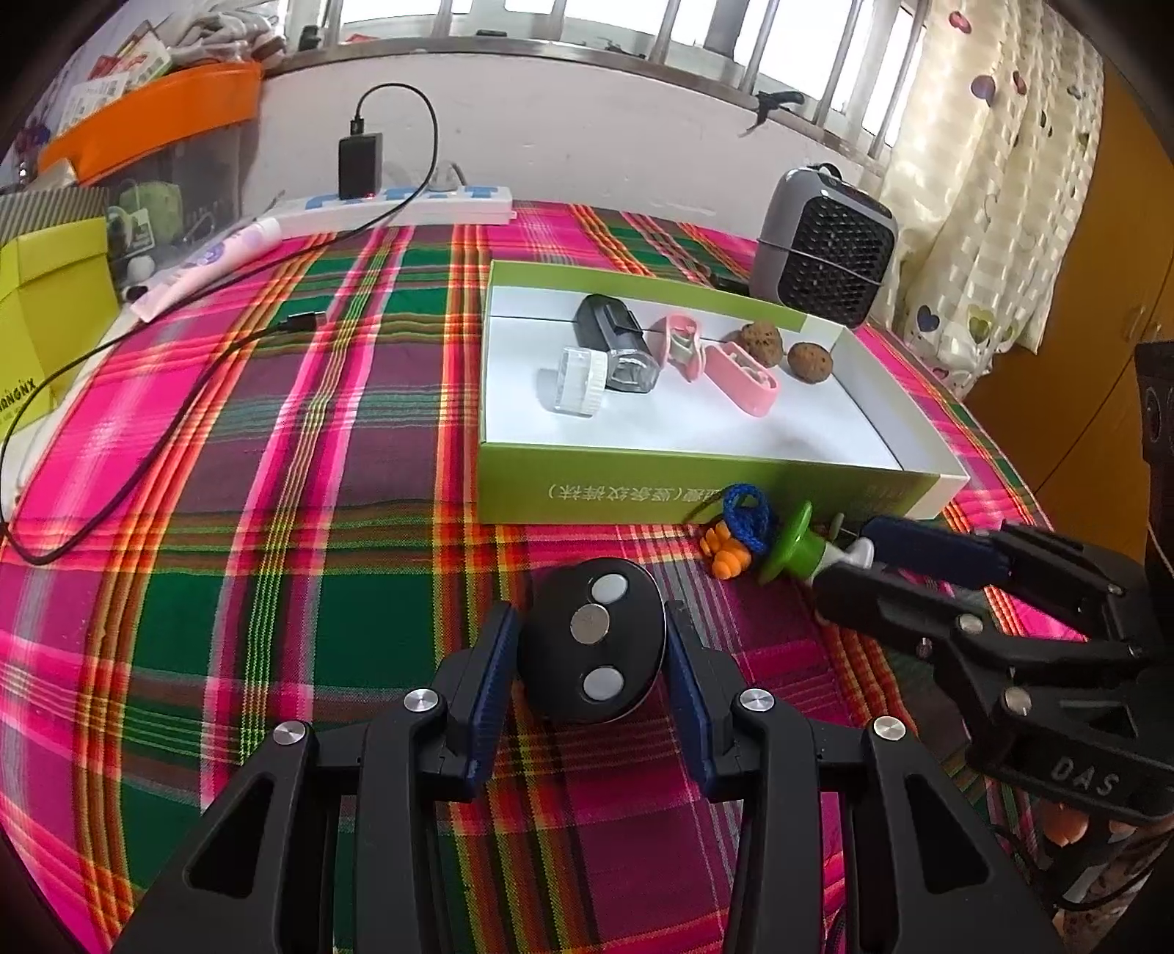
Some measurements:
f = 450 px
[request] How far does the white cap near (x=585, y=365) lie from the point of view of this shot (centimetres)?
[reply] Roughly 17.1 cm from the viewpoint.
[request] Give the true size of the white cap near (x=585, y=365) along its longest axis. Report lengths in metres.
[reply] Best guess, 0.027 m.
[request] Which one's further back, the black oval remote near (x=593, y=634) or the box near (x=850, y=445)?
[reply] The box, it's more distant.
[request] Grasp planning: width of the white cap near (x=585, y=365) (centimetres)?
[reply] About 1.9 cm.
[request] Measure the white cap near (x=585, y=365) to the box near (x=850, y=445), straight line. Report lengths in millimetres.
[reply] The distance is about 160 mm.
